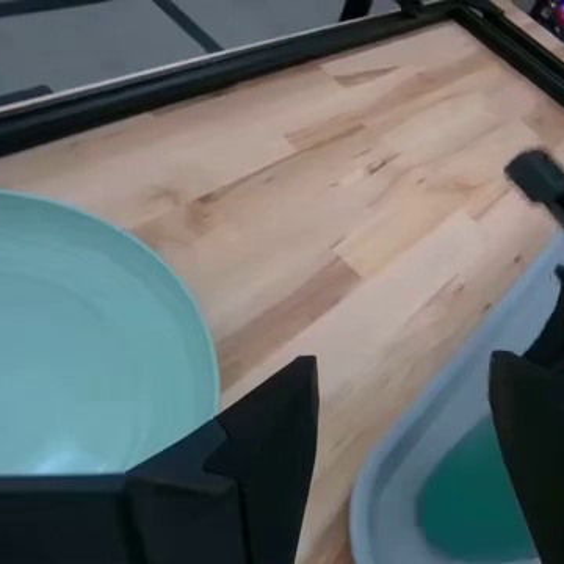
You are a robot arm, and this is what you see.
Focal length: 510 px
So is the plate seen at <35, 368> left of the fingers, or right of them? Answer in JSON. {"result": "left"}
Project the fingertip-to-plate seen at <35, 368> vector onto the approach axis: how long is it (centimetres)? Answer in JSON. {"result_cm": 15.1}
